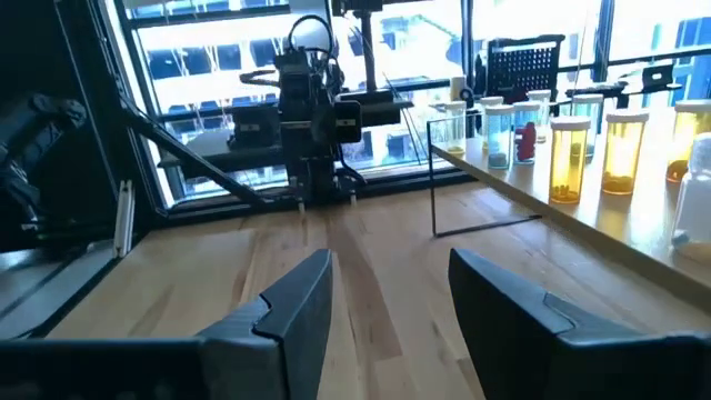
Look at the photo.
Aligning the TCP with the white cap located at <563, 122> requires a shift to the right.
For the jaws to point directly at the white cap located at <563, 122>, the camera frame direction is up.
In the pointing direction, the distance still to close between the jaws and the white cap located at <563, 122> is 16.1 centimetres.
